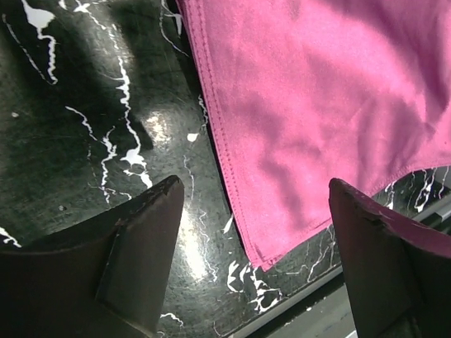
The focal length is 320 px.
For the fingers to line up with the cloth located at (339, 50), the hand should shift 4.8 cm right.
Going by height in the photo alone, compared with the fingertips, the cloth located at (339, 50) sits higher.
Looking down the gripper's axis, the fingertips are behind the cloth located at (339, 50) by 8.8 cm.
